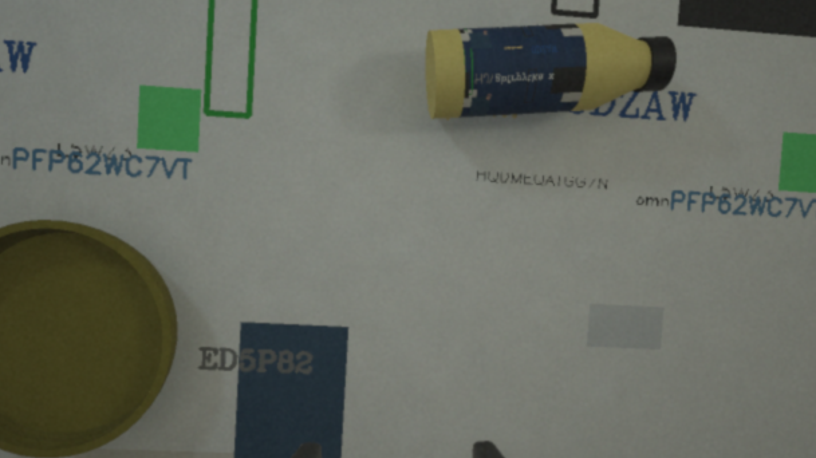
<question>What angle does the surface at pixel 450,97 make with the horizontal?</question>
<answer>44°</answer>
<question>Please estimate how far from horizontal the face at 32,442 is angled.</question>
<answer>79°</answer>
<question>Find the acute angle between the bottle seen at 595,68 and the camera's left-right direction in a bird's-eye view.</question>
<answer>4°</answer>
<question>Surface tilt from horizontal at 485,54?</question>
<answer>8°</answer>
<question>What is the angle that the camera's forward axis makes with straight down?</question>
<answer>4°</answer>
